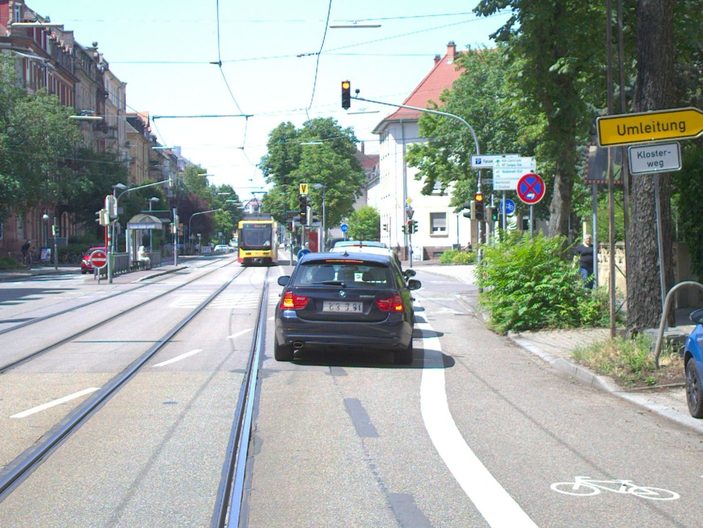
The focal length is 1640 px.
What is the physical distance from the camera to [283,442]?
12585 mm

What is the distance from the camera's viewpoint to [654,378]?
18358mm

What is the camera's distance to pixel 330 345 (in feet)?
66.0

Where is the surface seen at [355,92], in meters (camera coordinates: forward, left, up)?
(50.04, -0.12, 5.19)

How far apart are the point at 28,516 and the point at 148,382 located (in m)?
8.75

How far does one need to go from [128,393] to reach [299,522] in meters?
7.95

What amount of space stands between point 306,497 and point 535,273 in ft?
66.2

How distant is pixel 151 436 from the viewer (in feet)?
42.2

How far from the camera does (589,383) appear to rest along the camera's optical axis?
19.5 meters

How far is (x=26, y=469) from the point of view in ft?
36.2

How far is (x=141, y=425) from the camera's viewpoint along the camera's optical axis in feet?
44.5

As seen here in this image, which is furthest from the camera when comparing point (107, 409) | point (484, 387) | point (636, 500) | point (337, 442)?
point (484, 387)

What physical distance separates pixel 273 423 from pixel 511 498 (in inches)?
169

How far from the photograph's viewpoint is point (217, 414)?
1456cm

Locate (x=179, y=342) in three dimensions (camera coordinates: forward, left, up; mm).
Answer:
(25132, 2646, -1197)

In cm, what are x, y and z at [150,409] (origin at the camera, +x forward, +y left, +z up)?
(1499, 185, -132)

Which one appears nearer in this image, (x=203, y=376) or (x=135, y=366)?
(x=203, y=376)

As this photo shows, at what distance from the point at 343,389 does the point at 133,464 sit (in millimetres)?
6054

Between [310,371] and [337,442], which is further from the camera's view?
[310,371]

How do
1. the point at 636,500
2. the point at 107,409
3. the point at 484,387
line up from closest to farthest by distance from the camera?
the point at 636,500 → the point at 107,409 → the point at 484,387

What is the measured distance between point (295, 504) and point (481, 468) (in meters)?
2.04

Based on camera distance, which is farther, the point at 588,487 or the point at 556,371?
the point at 556,371

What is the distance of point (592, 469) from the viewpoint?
455 inches
